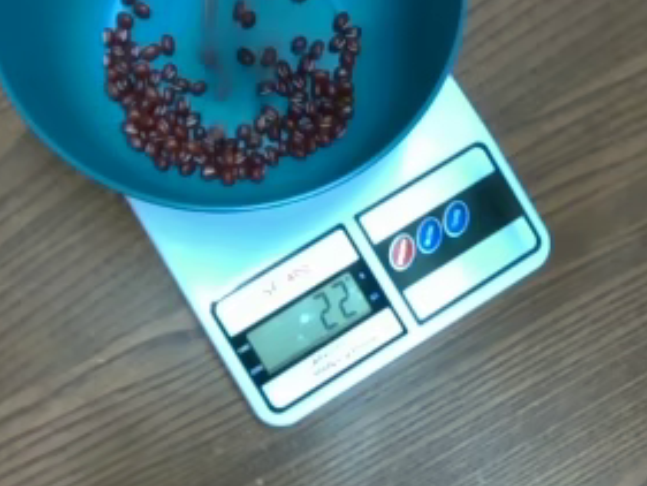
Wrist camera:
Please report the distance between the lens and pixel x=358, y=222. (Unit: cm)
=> 32.6 cm.
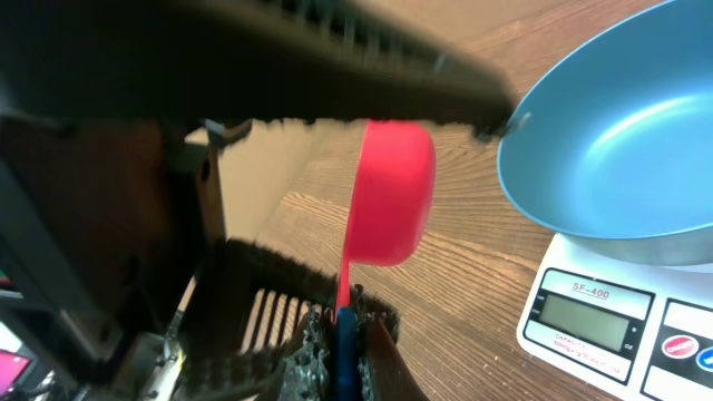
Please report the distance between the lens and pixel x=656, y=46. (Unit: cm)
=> 24.3 cm.
